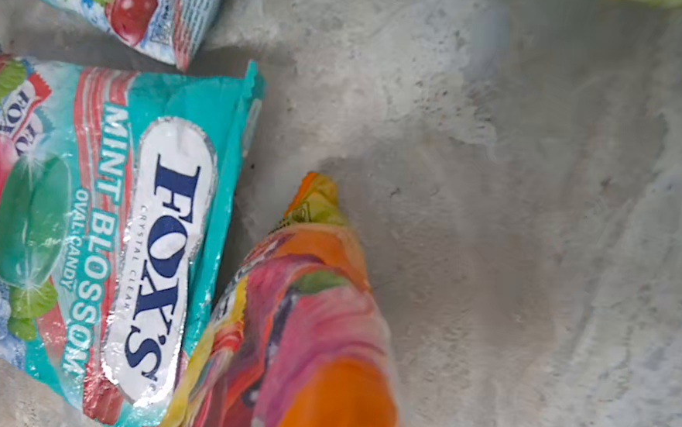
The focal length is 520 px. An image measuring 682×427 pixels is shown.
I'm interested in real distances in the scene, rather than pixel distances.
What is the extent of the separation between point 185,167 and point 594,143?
0.12 meters

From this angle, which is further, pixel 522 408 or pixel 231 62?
pixel 231 62

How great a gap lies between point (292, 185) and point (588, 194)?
88mm

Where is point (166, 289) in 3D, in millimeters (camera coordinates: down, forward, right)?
(26, 178, -64)

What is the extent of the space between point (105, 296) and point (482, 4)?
0.503 ft

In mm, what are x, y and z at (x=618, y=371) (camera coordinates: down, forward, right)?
(42, 159, 73)

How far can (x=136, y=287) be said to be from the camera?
0.597ft

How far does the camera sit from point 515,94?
17.3 centimetres

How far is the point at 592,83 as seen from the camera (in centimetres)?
16.8

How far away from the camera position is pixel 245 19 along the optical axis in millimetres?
200

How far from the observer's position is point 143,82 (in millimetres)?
180

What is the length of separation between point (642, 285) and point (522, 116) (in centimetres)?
5.4

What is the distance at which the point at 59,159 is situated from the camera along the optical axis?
0.18 metres

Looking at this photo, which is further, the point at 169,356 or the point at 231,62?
the point at 231,62

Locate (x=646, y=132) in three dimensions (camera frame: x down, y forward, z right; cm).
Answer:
(-1.7, 16.4, 7.6)

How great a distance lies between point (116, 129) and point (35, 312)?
7.5cm

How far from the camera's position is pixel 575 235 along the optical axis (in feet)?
0.54

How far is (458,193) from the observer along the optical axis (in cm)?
17.4

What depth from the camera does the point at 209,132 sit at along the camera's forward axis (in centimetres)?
17.1

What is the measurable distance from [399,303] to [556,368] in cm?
4.7

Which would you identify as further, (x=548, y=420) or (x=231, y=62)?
(x=231, y=62)
